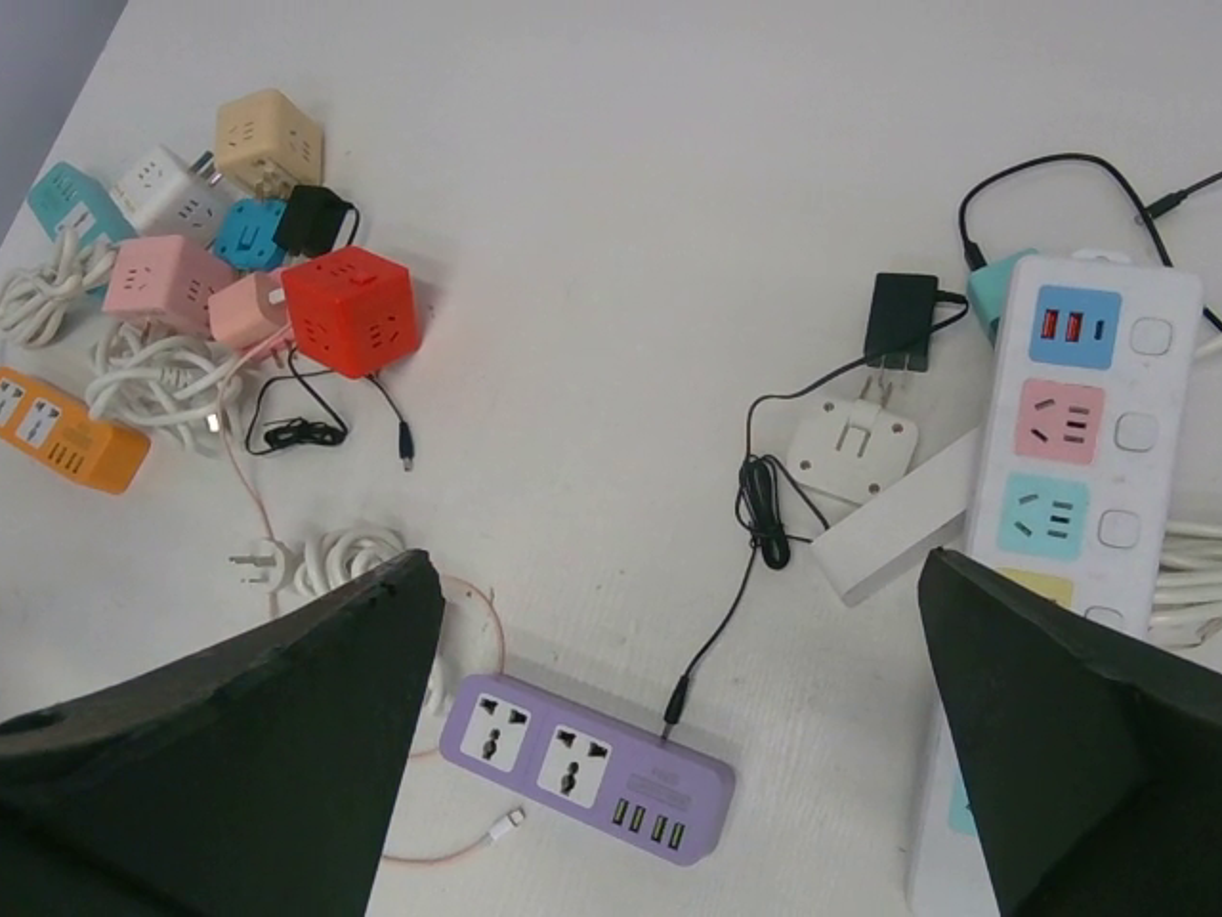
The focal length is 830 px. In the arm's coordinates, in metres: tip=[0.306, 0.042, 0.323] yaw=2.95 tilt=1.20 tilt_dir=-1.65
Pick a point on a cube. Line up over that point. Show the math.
Cube: pixel (348, 291)
Where the gripper would land: (852, 669)
Gap right in the image ~ -0.284 m
Gap up in the image ~ 0.225 m
Image right, in the arm's axes = (cos(yaw), sin(yaw)) = (cos(2.95), sin(2.95)) = (-0.982, 0.190)
Image up, in the arm's axes = (-sin(yaw), cos(yaw)) = (-0.190, -0.982)
Move = gap right * image right + gap up * image up = -0.284 * (-0.982, 0.190) + 0.225 * (-0.190, -0.982) = (0.236, -0.275) m
New position = tip + move = (0.306, 0.042) + (0.236, -0.275) = (0.542, -0.233) m
Length of the move = sqrt(0.236**2 + (-0.275)**2) = 0.362 m
Already lined up (within 0.02 m)? 0.362 >= 0.02, so no
